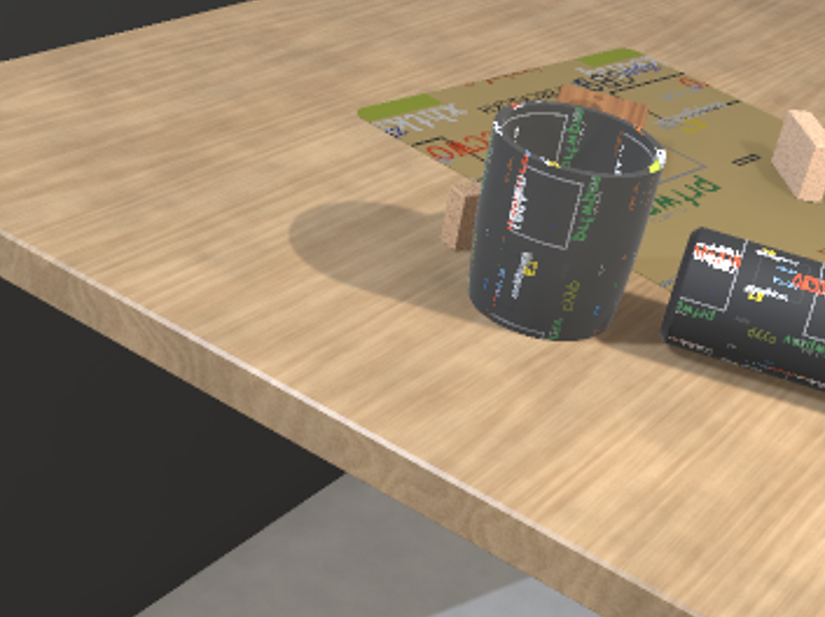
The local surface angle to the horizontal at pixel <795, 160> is 90°.
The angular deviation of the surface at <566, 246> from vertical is 2°.
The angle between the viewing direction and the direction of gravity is 61°.
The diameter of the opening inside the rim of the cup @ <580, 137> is 83mm.
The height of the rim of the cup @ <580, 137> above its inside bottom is 96mm.
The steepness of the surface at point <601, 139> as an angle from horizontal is 90°.
